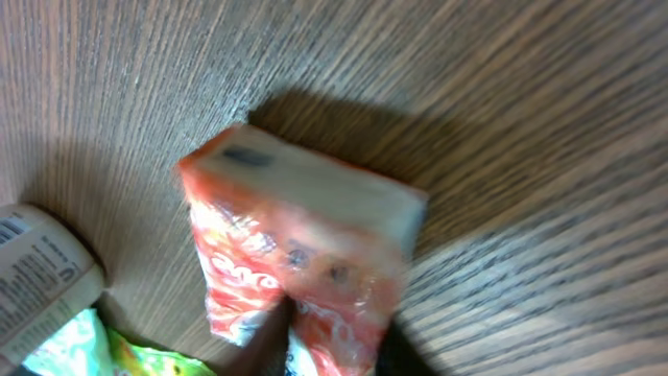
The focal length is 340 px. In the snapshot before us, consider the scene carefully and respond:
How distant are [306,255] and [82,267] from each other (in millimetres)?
151

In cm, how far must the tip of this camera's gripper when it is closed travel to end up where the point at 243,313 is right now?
2.5

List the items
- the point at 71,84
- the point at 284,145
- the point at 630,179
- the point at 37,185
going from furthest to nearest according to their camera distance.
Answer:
the point at 37,185 → the point at 71,84 → the point at 284,145 → the point at 630,179

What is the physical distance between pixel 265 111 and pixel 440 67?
0.144 ft

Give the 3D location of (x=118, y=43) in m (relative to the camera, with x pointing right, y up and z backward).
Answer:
(-0.061, 0.041, -0.096)

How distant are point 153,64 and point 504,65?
8.9 cm

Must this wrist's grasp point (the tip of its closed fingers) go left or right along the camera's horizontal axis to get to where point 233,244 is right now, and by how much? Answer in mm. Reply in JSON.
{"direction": "left", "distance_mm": 23}

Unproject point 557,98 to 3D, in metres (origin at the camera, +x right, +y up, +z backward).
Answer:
(0.041, 0.016, -0.061)

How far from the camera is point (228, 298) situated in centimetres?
9.5

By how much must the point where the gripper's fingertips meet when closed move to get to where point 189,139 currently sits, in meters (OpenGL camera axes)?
(-0.043, 0.049, -0.009)

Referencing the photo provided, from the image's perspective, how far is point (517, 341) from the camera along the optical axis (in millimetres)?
93

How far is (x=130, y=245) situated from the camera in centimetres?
15.6

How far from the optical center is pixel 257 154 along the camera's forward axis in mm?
83

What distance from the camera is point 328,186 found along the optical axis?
0.256 ft

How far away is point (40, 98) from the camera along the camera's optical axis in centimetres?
12.5

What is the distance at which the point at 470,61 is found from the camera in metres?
0.063

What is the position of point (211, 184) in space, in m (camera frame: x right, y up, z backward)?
(-0.027, 0.001, -0.077)

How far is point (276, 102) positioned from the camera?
85 mm

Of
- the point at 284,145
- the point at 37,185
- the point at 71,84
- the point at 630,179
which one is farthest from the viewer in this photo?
the point at 37,185

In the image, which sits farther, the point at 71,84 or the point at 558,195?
the point at 71,84

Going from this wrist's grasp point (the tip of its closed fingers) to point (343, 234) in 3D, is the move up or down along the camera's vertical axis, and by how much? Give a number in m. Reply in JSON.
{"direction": "up", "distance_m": 0.025}

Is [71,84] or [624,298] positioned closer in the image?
[624,298]

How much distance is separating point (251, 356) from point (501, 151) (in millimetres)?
63

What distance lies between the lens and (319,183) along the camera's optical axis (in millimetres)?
78

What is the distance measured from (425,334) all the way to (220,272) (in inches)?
2.60

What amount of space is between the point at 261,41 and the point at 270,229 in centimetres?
4.3

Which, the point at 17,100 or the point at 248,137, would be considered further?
the point at 17,100
